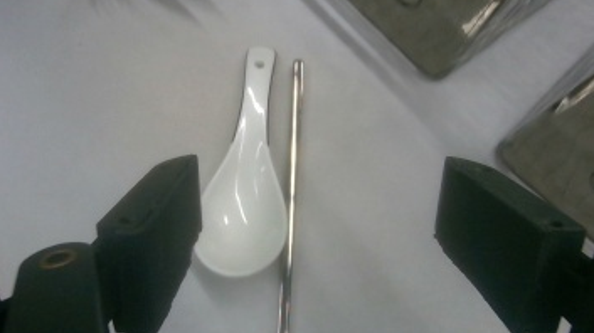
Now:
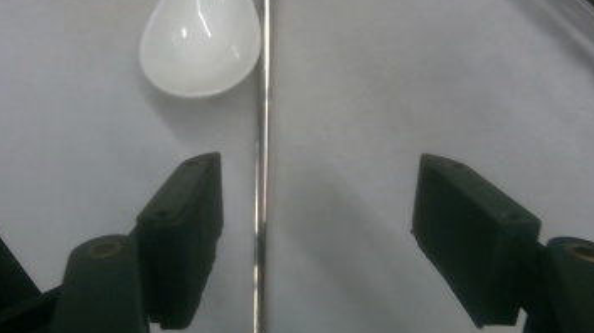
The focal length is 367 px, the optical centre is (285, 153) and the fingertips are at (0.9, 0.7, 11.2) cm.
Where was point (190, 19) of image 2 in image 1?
[231, 208]
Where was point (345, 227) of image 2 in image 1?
out of view
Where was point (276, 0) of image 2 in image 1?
[299, 190]
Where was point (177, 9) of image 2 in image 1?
[221, 197]
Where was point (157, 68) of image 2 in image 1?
[204, 247]
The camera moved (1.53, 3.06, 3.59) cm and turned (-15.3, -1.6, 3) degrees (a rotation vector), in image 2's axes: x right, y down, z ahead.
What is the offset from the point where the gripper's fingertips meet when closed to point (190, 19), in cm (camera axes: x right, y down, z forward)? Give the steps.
Match in image 1: (231, 208)
Lens distortion: small
Corrected for the turn = (231, 208) rotated by (15.3, 1.6, -3) degrees = (242, 112)
Parallax in y = 112 − 19 = 93 px
Pixels from centre = 112 − 153 = -41 px
Depth = (focal length × move down − pixels from centre × move ahead) / parallax = (367 × 3.06 − (-41) × 3.59) / 93 = (1123.02 − (-147.19)) / 93 = 1270.21 / 93 = 13.7 cm
Right of the camera = (x − centre x) × depth / focal length = (190 − 285) × 13.7 / 367 = -3.5 cm
Down from the camera = (y − centre y) × depth / focal length = (19 − 153) × 13.7 / 367 = -5.0 cm
From the fingertips = (right, down, depth) − fingertips = (-3.5, -5.0, 13.7) − (0.9, 0.7, 11.2) = (-4.4, -5.7, 2.5) cm
Would closing now pinch that exact spot? no
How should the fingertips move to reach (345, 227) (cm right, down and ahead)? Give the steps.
Match in image 1: out of view, so can't triangulate
Estimated depth ≈ 13.9 cm
Right of the camera = (x − centre x) × depth / focal length = (345 − 285) × 13.9 / 367 = 2.3 cm
Down from the camera = (y − centre y) × depth / focal length = (227 − 153) × 13.9 / 367 = 2.8 cm
From the fingertips = (right, down, depth) − fingertips = (2.3, 2.8, 13.9) − (0.9, 0.7, 11.2) = (1.4, 2.1, 2.7) cm
Would closing now pinch that exact spot? no
